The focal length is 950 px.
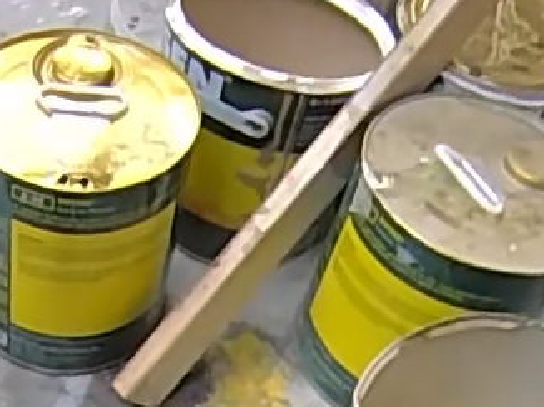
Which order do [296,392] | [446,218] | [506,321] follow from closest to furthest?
1. [506,321]
2. [446,218]
3. [296,392]

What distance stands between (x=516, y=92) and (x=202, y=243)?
280 mm

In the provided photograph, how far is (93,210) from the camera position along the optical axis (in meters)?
0.596

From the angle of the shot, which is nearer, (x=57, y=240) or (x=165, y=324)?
(x=57, y=240)

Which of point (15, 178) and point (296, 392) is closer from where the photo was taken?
point (15, 178)

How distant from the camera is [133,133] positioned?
0.636m

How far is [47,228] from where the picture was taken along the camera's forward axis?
604 millimetres

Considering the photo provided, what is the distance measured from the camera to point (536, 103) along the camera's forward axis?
0.736 metres

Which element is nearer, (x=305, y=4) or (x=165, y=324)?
(x=165, y=324)

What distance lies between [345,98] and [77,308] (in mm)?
242

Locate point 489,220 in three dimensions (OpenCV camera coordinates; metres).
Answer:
(0.139, 0.011, 0.642)

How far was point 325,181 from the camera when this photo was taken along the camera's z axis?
27.30 inches

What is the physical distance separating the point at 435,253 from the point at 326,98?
151mm

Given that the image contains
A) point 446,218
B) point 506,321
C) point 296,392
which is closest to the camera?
point 506,321

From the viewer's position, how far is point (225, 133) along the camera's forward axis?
2.365 ft

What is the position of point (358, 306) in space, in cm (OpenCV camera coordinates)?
(6.0, 7.3, 68.8)

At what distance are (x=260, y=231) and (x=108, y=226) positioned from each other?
0.407 feet

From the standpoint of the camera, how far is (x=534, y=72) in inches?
29.18

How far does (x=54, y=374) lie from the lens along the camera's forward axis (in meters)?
0.717

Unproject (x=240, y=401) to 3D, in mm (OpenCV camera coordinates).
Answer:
(-25, 154, 739)

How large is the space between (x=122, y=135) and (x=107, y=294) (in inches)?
4.53

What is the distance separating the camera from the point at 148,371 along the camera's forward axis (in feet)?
2.222

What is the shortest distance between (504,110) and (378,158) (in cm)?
11.5
